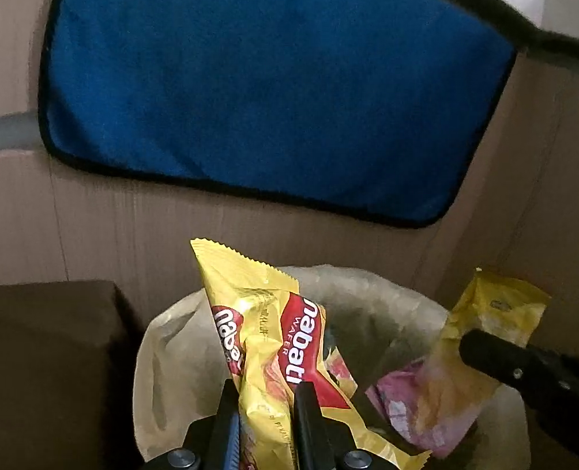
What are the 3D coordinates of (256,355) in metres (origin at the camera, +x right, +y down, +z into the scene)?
(-0.010, 0.036, 0.103)

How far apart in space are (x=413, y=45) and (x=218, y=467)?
294mm

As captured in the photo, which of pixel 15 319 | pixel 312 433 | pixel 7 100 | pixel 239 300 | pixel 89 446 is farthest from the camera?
pixel 15 319

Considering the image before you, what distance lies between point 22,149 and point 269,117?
7.27 inches

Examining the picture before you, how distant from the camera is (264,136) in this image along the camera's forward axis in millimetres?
251

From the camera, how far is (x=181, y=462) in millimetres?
66

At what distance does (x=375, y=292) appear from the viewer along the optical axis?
0.910ft

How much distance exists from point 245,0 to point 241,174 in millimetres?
129

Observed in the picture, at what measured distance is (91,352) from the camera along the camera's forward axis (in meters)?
0.201

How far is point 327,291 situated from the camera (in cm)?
27.2

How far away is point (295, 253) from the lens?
318mm

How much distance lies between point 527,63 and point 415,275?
0.274m

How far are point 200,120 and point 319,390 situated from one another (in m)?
0.191

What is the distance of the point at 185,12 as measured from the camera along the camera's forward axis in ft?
0.624

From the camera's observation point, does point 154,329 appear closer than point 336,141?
Yes

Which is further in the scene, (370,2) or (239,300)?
(370,2)

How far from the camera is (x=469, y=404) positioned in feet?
0.493

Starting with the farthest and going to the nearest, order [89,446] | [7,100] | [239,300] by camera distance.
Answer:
[7,100]
[89,446]
[239,300]

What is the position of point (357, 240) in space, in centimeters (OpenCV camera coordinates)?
(6.4, 0.4, 33.2)

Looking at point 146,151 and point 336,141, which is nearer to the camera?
point 146,151

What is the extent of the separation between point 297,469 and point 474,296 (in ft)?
0.402

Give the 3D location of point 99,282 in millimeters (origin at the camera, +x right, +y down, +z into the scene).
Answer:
(-160, 35, 267)

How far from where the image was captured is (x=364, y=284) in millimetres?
281
